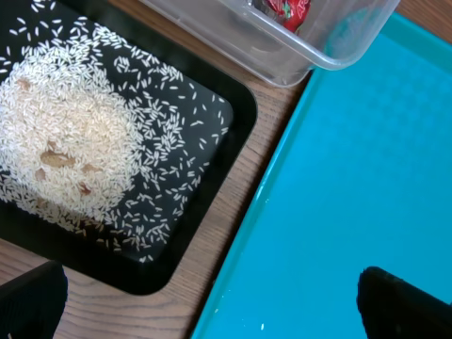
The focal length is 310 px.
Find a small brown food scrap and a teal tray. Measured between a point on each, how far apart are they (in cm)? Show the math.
Small brown food scrap: at (55, 159), depth ≈ 25.2 cm
Teal tray: at (385, 193), depth ≈ 30.1 cm
Offset across the image ≈ 30.3 cm
Depth offset = 30.1 − 25.2 = 4.9 cm
Total distance = √(offset across the image² + depth offset²) = √(30.3² + 4.9²) = 30.7 cm
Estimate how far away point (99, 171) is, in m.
0.258
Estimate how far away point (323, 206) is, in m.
0.294
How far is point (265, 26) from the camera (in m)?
0.172
